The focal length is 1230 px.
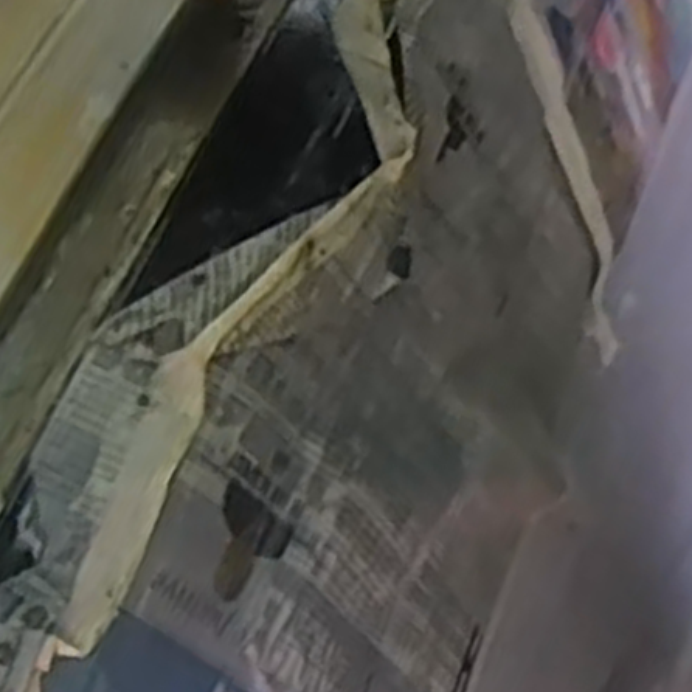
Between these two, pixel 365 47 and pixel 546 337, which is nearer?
pixel 365 47

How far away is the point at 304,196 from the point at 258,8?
0.101 m

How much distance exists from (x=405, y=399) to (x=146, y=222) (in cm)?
12.3

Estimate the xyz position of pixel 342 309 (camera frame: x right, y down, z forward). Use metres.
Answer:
(-0.001, -0.013, 0.452)

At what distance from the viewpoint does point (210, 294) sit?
41.8 centimetres

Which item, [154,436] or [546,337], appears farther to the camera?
[546,337]

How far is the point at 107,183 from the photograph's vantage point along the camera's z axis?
0.454 meters

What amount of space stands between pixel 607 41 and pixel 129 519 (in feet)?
1.312

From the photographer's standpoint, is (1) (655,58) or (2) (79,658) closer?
(2) (79,658)

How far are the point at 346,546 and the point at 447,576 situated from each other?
0.281 feet

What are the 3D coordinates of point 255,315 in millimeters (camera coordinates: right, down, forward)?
(-31, -10, 418)

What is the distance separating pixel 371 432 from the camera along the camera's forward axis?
468mm

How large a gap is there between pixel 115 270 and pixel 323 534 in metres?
0.120

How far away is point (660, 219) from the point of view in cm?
77.6

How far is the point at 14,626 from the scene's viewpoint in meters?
0.362

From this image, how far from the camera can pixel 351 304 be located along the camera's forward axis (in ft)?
1.497

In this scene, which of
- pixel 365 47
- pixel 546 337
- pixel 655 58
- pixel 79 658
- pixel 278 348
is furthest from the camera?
pixel 655 58

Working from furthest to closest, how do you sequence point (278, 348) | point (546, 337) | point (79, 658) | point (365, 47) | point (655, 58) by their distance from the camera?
point (655, 58), point (546, 337), point (365, 47), point (278, 348), point (79, 658)

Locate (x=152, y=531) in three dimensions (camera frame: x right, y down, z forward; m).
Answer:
(-0.062, 0.059, 0.389)

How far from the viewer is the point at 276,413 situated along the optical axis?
0.426 metres

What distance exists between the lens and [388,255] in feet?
1.544

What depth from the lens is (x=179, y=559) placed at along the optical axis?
39.3cm

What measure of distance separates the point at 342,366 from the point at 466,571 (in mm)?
132
